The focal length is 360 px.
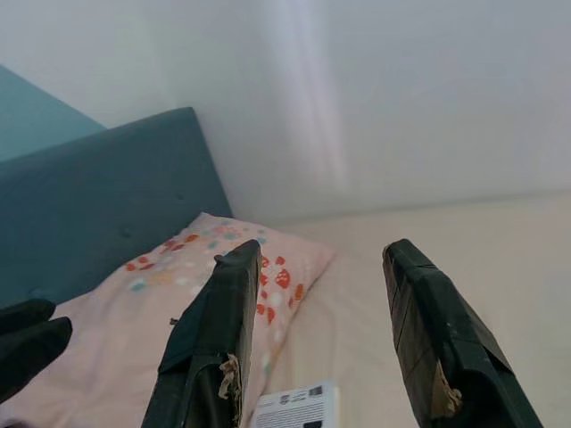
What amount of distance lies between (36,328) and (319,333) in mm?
577

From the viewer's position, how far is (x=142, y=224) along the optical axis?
2.693 feet

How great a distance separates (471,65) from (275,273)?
65.9 cm

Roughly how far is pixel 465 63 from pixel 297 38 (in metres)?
0.407

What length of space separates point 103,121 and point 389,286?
1.073 metres

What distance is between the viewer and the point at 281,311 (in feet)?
2.284

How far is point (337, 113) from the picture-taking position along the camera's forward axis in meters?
0.971

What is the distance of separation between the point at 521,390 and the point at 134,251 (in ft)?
2.681

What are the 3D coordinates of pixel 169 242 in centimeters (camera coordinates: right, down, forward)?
(-27.2, 7.2, 85.6)

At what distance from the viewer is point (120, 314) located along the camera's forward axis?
57.1 centimetres

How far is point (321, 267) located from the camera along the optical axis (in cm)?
85.3

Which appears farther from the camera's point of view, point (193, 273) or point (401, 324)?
point (193, 273)

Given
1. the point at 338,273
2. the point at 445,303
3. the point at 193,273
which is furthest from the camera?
the point at 338,273

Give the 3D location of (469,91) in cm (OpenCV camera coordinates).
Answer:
(44.0, -28.7, 86.3)

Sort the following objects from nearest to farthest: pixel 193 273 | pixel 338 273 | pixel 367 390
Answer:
pixel 367 390
pixel 193 273
pixel 338 273

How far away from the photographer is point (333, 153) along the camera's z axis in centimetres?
102.1

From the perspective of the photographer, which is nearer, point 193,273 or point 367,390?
point 367,390

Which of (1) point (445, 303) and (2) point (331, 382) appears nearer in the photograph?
(1) point (445, 303)

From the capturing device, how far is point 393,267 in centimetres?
9.4

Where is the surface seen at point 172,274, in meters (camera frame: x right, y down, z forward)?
(-0.212, 0.118, 0.682)

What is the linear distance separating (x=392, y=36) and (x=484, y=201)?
48.0 centimetres

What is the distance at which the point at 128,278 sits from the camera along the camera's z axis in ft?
2.230

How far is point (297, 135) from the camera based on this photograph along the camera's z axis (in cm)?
102.6
